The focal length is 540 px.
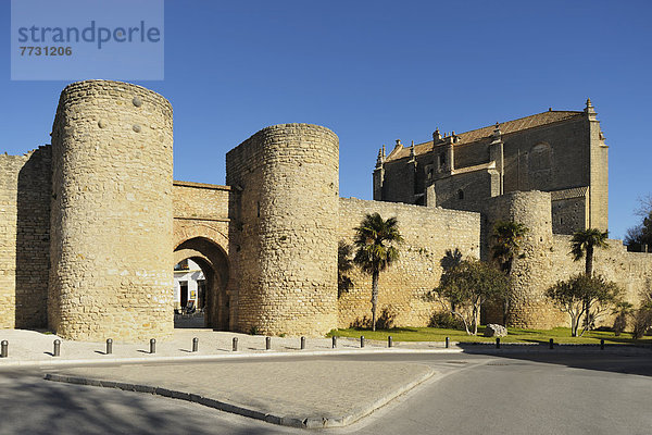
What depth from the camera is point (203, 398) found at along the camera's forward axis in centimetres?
888

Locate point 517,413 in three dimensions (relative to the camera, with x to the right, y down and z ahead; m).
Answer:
(2.97, 3.04, 8.45)

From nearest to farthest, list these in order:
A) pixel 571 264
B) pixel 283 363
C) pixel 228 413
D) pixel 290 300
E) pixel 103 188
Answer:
pixel 228 413 < pixel 283 363 < pixel 103 188 < pixel 290 300 < pixel 571 264

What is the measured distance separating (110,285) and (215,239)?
6193 mm

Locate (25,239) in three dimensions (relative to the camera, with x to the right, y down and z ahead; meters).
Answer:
(-11.51, 0.85, 20.88)

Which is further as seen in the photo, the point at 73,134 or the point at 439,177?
the point at 439,177

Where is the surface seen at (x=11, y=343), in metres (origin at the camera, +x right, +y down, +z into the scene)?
(-9.74, 3.89, 16.88)

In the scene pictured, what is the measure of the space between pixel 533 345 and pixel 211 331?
13731 mm

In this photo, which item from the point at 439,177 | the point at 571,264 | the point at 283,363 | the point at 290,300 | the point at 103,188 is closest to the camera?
the point at 283,363

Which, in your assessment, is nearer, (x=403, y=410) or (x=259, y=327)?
(x=403, y=410)

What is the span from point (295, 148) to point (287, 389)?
14.8 meters

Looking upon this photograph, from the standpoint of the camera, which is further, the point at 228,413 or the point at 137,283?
the point at 137,283

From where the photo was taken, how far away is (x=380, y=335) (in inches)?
933

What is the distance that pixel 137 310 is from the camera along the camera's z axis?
62.1ft

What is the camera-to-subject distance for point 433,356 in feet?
60.1

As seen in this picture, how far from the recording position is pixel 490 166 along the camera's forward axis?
49.7 meters

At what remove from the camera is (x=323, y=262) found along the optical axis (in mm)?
23375

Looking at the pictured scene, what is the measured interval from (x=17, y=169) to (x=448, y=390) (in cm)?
1833

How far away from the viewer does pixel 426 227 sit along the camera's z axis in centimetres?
3022

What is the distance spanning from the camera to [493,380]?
12328 mm

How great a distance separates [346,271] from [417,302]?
538 centimetres

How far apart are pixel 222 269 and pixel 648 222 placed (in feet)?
163

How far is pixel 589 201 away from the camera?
43.8 m
